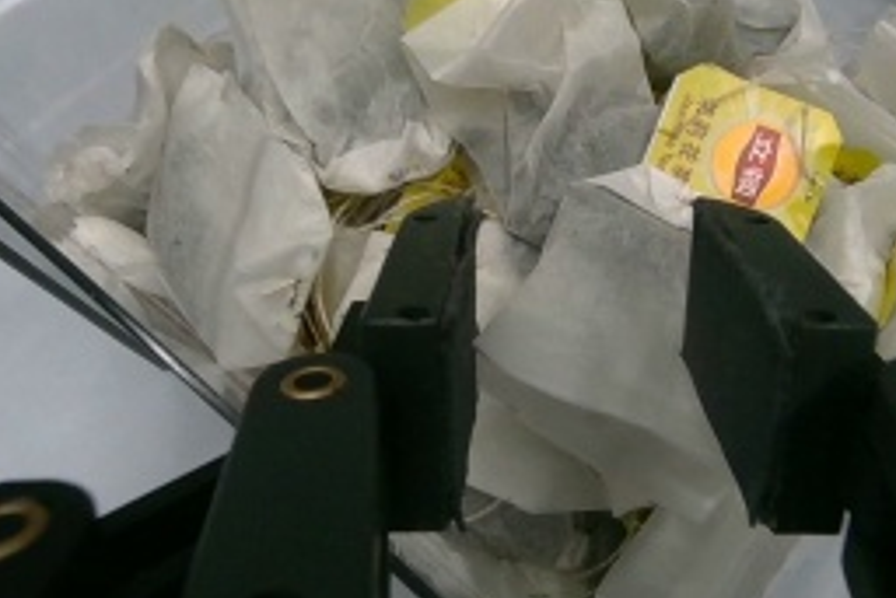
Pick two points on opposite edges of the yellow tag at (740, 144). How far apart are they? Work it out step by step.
Real size: about 3.0 cm
Opposite edges: (664, 114), (820, 177)
Size in the image = sqrt((820 - 664)^2 + (177 - 114)^2) = 168 px
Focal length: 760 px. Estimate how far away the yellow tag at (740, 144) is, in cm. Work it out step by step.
Distance = focal length * real size / size in the image = 760 * 3.0 / 168 = 13.6 cm
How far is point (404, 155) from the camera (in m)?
0.14
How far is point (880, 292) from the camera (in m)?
0.14
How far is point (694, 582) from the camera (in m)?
0.11
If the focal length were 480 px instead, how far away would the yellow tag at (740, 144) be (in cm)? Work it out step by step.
Distance = focal length * real size / size in the image = 480 * 3.0 / 168 = 8.6 cm
